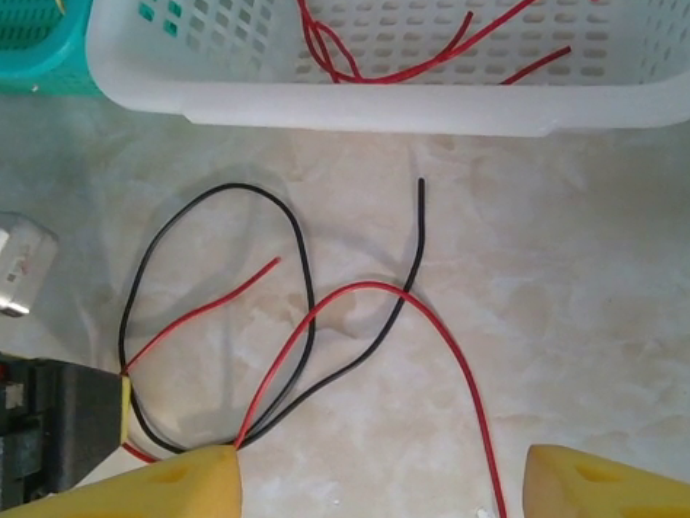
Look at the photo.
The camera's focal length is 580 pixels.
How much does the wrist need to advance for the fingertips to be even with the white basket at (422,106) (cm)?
12.8
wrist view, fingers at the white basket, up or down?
up
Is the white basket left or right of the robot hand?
right
